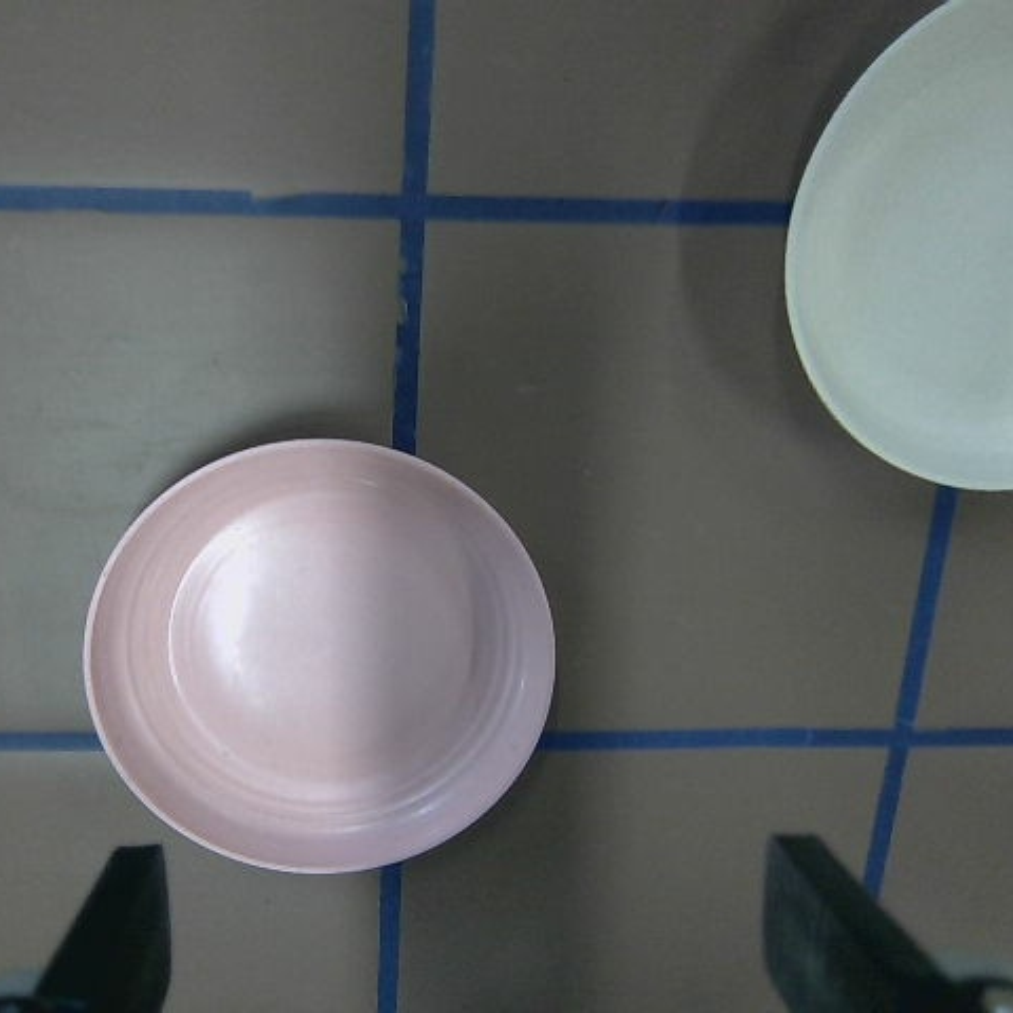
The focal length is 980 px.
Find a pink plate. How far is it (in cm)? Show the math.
Position in the image: (319, 659)
Endpoints: (85, 655), (553, 655)
Apparent size = 553 − 85 = 468 px
Physical size ≈ 20.5 cm
Depth = focal length × physical size / apparent size = 980 × 20.5 / 468 = 42.9 cm
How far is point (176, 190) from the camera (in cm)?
38.5
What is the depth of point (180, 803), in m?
0.447
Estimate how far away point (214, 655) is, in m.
0.446
